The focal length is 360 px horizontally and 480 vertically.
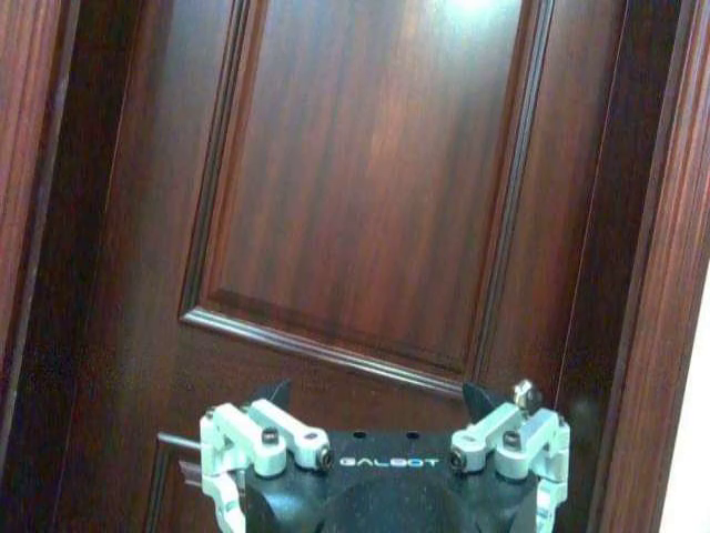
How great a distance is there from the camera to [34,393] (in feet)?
1.280

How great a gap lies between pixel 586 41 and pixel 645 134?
13.7 cm

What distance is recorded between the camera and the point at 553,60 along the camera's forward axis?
51.6cm

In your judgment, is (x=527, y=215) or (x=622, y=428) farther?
(x=527, y=215)

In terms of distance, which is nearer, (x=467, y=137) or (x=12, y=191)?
(x=12, y=191)

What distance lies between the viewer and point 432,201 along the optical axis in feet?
1.657

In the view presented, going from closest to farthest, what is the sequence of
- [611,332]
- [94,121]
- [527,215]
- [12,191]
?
[12,191] → [94,121] → [611,332] → [527,215]

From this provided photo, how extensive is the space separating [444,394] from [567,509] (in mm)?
182

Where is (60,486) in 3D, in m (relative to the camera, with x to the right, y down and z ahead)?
(-0.378, 0.204, 0.449)

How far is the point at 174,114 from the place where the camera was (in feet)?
1.530

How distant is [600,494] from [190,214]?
57.2 centimetres

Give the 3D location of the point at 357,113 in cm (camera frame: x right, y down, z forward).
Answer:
(-0.5, -16.1, 49.5)

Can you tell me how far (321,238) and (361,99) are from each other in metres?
0.153

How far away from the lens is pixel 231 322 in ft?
1.571

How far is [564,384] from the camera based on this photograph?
50.7 cm

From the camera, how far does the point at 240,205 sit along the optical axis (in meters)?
0.481

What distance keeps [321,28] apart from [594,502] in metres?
0.569

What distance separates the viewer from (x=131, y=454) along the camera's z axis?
467 mm

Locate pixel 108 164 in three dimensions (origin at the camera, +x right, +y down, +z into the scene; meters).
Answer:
(-0.313, -0.098, 0.442)

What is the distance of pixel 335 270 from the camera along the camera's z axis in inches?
19.43

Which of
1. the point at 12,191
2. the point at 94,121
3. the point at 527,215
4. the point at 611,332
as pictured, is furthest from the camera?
the point at 527,215

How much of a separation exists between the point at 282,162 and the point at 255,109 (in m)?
0.064

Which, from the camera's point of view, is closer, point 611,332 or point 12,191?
point 12,191
